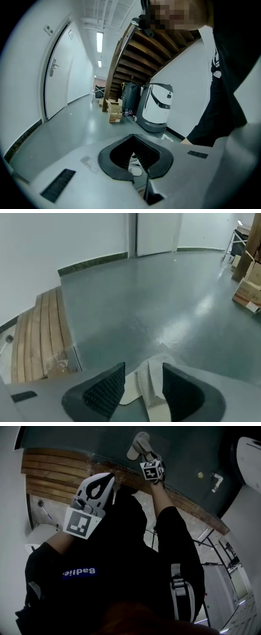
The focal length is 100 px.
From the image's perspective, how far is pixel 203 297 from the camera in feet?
2.32

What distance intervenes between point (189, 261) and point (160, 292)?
1.13 m

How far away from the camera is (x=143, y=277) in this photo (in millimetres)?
933

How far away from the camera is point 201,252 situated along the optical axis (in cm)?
194.9

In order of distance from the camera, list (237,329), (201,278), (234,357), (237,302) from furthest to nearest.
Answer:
(201,278) > (237,302) > (237,329) > (234,357)

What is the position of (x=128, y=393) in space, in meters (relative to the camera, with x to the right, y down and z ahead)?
(-0.014, 0.280, 0.344)

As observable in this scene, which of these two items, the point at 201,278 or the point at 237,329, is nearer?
the point at 237,329

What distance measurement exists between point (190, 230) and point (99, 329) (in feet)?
7.88

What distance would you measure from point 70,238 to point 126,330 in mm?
1108

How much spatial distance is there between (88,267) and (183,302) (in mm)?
1115

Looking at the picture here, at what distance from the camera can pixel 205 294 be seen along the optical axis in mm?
740

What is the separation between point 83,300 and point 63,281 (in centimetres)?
49.2

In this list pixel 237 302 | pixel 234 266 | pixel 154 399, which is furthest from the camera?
pixel 234 266

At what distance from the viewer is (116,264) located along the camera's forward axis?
118.5 centimetres

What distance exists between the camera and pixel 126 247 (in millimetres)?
1242

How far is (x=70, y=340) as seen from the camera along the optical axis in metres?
0.63

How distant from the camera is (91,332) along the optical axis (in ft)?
1.78

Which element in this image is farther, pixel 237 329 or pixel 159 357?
pixel 237 329

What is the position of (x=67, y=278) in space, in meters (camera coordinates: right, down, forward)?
(-0.679, -0.401, 1.006)

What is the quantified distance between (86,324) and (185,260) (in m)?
1.62

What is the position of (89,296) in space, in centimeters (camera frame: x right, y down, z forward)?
(-31.2, -15.9, 76.7)

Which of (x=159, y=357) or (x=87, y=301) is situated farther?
(x=87, y=301)

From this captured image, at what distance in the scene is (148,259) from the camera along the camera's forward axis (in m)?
1.32
